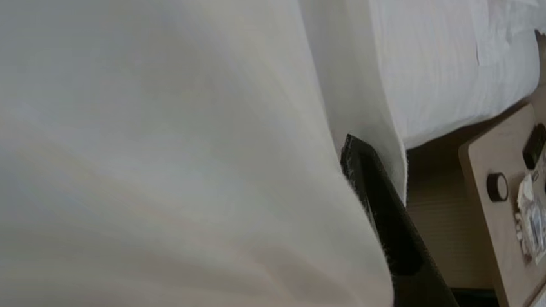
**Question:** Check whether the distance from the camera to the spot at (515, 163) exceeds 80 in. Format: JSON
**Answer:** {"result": false}

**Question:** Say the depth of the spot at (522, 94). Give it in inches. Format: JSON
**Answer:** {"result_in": 38.2}

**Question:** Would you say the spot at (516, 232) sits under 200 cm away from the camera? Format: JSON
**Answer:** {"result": true}

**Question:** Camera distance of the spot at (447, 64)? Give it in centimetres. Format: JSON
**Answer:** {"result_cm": 62.0}

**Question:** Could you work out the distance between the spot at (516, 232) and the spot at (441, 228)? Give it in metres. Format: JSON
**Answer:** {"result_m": 0.179}

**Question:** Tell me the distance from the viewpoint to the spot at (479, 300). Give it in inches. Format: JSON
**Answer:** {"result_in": 37.4}

